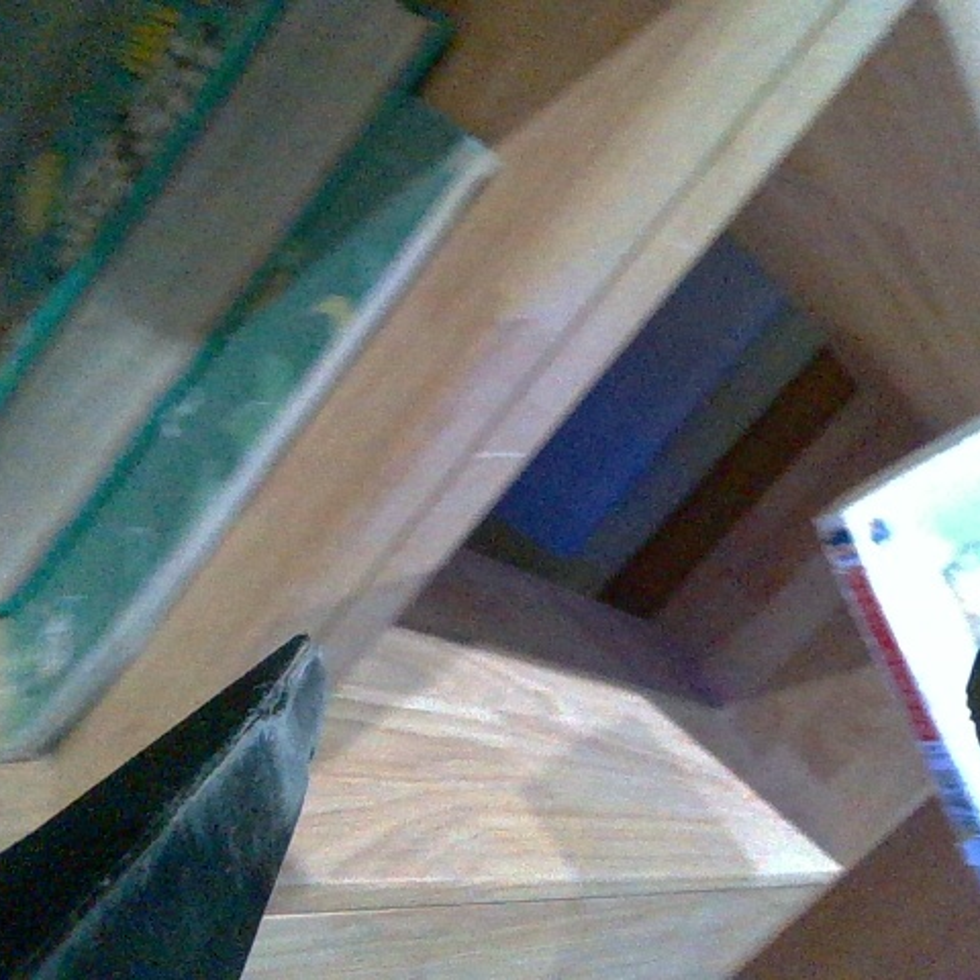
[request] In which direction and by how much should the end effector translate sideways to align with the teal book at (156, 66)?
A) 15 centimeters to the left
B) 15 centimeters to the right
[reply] A)
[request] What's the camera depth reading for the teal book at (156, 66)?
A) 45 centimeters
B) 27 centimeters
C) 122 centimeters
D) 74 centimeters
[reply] B)
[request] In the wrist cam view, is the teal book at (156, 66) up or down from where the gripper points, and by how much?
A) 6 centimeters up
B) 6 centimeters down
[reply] A)
